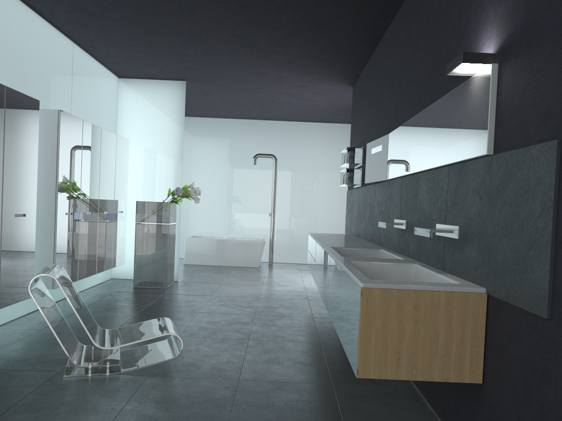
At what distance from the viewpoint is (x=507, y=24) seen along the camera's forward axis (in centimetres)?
280

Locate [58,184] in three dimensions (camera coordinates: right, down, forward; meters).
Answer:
(-2.74, -0.32, 6.09)

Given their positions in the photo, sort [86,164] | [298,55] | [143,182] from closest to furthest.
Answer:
[86,164]
[298,55]
[143,182]

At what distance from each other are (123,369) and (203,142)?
9.42 m

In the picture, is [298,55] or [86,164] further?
[298,55]

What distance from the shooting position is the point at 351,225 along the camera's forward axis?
27.7 ft

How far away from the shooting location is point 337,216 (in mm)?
13134

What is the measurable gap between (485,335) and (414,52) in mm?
3012

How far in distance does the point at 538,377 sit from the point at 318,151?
11093 mm

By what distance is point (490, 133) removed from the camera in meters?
2.90

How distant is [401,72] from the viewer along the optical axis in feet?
17.6

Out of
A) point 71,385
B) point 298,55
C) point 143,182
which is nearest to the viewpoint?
point 71,385

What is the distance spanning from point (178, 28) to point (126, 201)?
11.3 feet

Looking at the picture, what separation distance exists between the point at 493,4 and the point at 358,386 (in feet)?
10.0

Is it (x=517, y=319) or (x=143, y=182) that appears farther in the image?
(x=143, y=182)

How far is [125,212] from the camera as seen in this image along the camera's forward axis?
8725 mm

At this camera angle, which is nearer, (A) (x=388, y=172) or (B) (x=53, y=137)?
(A) (x=388, y=172)

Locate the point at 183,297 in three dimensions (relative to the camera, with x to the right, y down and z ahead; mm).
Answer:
(-1557, 1380, 7838)

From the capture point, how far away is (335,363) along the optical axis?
15.7 ft

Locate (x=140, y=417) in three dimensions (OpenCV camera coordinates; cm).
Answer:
(-97, 144, 339)

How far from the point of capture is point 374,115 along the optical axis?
683cm

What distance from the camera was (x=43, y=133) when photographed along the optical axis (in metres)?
6.07

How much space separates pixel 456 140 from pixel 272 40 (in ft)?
13.5
